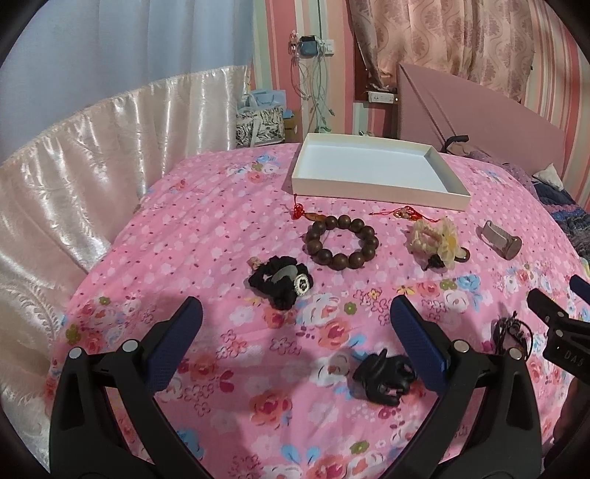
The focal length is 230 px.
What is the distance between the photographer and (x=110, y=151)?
28.5 centimetres

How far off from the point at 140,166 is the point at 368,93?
3.724 feet

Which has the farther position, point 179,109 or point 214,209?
point 179,109

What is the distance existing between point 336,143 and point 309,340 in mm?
473

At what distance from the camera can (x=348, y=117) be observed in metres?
1.14

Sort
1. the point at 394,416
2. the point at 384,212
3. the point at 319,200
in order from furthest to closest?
the point at 319,200 → the point at 384,212 → the point at 394,416

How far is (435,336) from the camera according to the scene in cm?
6.8

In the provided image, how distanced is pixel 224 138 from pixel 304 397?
2.357 feet

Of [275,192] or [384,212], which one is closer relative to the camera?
[384,212]

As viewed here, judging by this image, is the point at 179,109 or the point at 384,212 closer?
the point at 384,212

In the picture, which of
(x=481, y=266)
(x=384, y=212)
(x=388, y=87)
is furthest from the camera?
(x=388, y=87)

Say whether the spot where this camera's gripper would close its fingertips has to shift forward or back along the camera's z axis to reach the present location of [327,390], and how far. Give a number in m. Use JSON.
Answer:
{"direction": "forward", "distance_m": 0.032}

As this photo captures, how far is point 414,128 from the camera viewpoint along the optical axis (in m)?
1.00

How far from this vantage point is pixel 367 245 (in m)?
0.27

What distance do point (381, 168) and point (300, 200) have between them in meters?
0.21

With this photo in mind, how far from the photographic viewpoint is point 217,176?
438 millimetres

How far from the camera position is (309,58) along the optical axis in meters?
0.92

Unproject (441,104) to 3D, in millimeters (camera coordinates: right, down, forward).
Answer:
(811, -722, 908)

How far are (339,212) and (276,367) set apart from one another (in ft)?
0.79

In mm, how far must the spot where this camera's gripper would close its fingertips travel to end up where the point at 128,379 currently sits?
100

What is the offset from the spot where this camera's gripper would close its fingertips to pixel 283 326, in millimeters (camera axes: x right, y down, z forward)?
(-10, 56, 84)

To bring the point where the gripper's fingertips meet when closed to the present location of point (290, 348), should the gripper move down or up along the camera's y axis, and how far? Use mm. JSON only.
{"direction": "down", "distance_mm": 72}

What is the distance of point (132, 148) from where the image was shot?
1.168ft

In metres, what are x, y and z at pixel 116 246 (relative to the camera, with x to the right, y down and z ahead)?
(-0.301, 0.019, 0.300)

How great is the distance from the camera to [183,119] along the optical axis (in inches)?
19.95

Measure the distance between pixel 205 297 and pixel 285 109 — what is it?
109.3cm

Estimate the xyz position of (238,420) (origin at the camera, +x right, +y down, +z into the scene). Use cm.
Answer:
(-4.8, 16.0, 14.3)
